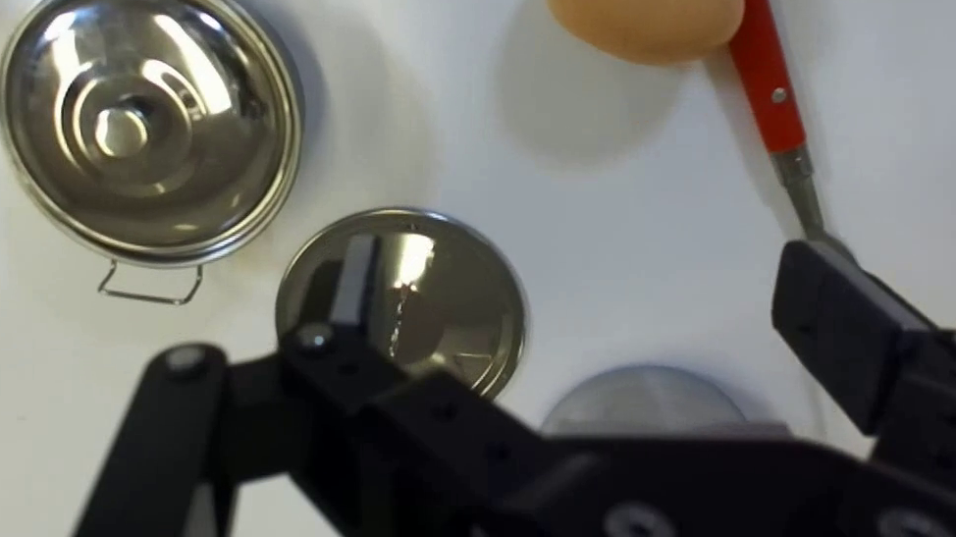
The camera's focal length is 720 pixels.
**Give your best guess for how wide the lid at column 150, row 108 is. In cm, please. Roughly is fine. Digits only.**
10

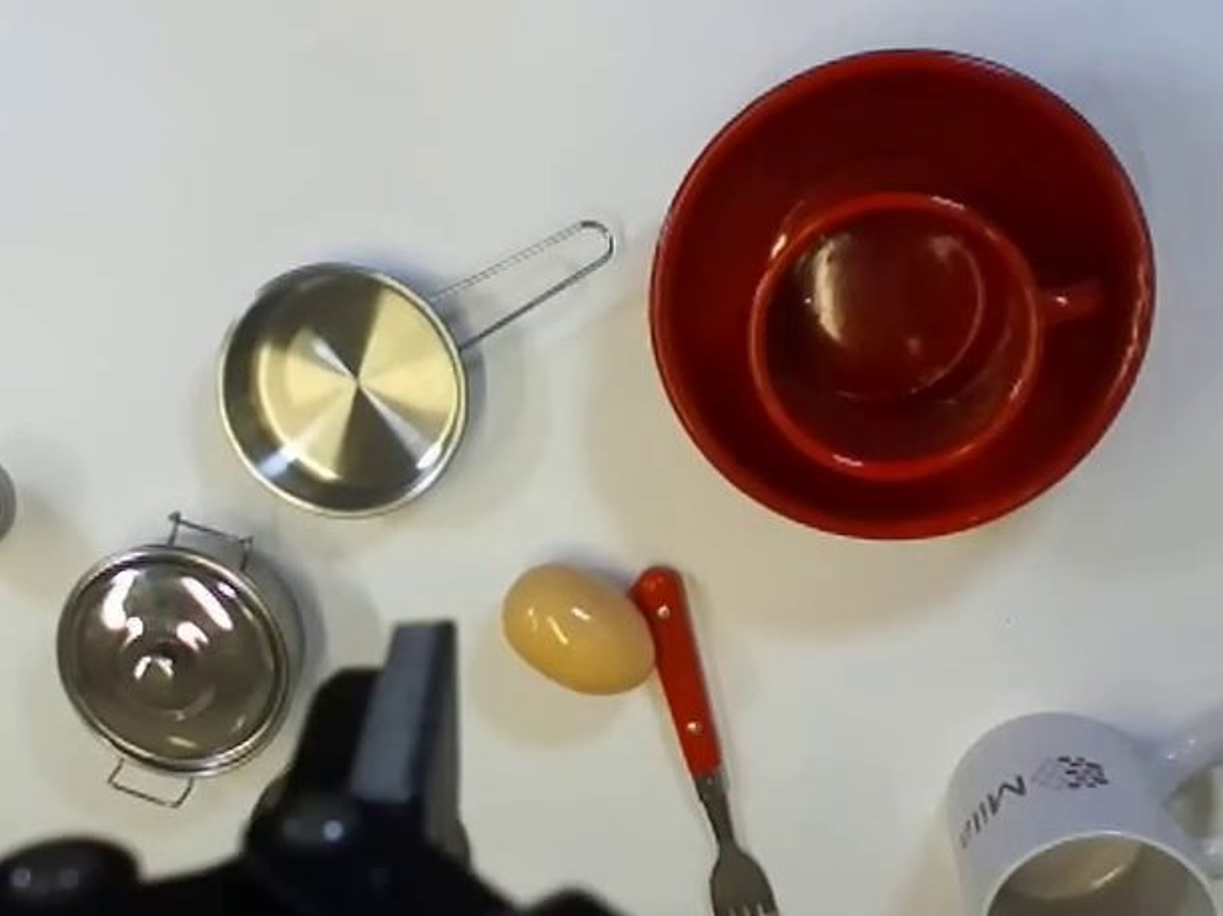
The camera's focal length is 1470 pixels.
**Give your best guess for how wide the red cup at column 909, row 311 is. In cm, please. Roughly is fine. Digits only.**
10

